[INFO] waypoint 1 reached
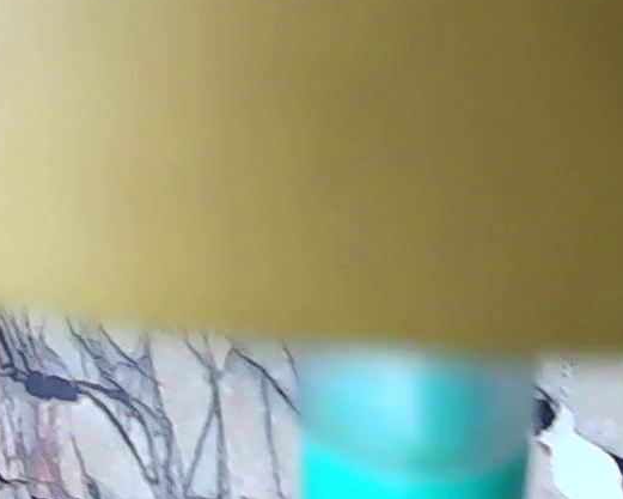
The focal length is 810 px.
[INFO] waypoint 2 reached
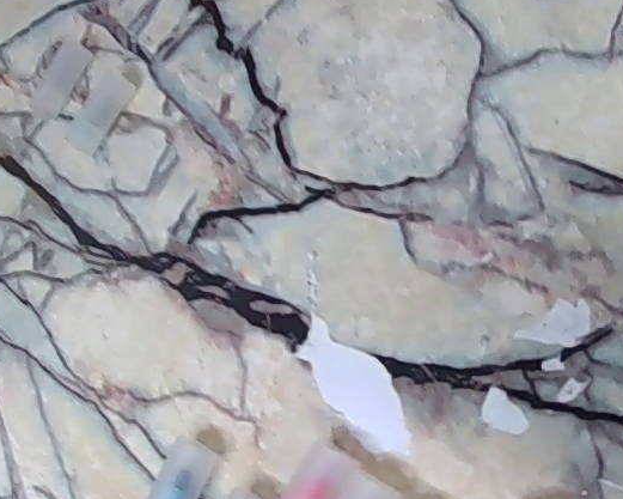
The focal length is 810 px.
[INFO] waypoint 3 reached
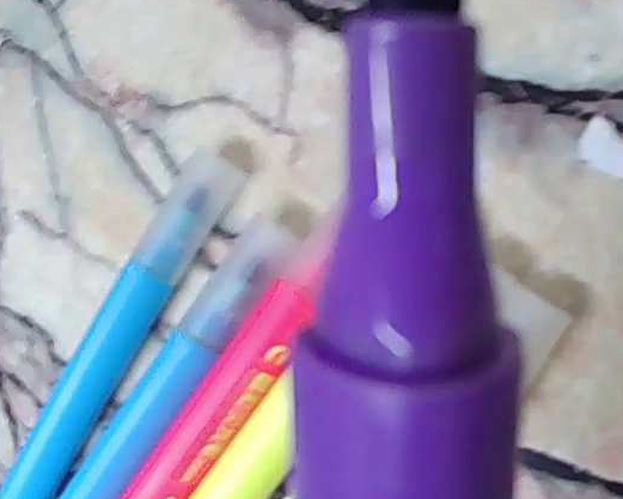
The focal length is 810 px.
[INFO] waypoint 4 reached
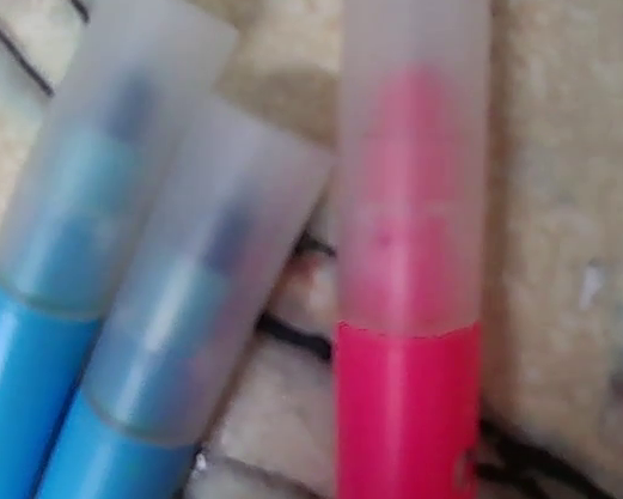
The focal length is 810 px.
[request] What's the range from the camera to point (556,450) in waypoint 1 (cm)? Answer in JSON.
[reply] {"result_cm": 26}
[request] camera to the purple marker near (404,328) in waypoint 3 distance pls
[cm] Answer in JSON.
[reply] {"result_cm": 5}
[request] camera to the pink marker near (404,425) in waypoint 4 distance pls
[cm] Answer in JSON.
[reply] {"result_cm": 8}
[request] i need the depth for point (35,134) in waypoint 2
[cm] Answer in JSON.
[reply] {"result_cm": 35}
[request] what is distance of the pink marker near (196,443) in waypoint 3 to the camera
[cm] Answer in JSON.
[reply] {"result_cm": 19}
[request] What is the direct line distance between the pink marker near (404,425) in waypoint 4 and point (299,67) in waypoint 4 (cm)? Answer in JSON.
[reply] {"result_cm": 4}
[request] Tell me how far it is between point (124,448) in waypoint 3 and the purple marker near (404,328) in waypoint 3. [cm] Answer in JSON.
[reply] {"result_cm": 17}
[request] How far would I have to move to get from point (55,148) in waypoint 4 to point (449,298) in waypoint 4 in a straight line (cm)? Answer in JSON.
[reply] {"result_cm": 4}
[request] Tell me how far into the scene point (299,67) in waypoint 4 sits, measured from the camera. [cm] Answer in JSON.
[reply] {"result_cm": 9}
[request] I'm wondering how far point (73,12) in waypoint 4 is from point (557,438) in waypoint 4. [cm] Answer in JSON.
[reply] {"result_cm": 8}
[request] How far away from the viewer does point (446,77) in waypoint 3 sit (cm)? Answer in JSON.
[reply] {"result_cm": 5}
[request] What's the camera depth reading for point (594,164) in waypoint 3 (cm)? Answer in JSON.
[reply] {"result_cm": 17}
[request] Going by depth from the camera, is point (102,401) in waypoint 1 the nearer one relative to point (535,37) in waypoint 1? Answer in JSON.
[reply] {"result": false}
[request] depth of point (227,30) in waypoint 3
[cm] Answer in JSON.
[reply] {"result_cm": 23}
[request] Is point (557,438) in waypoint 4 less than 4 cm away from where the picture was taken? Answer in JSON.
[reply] {"result": false}
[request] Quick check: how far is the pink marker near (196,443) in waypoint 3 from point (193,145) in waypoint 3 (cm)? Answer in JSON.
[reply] {"result_cm": 8}
